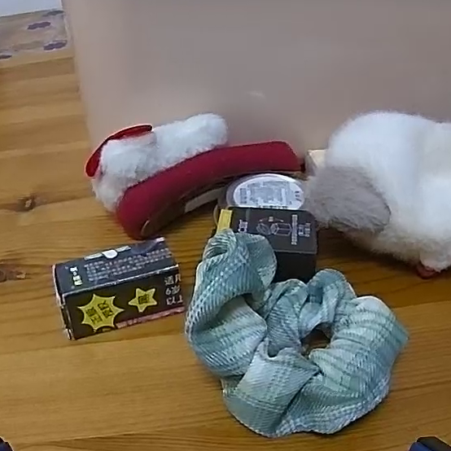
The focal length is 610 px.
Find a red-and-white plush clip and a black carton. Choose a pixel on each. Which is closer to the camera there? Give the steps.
Red-and-white plush clip: at (152, 174), depth ~ 28.0 cm
Black carton: at (129, 284), depth ~ 24.2 cm
Comparison: 24.2 < 28.0
Closer: black carton
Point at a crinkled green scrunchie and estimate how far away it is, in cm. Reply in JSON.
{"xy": [247, 325], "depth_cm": 20.5}
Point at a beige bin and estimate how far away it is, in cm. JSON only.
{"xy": [287, 34], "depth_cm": 28.1}
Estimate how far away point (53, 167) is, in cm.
36.4
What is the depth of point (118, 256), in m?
0.252
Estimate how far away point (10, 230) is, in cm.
31.3
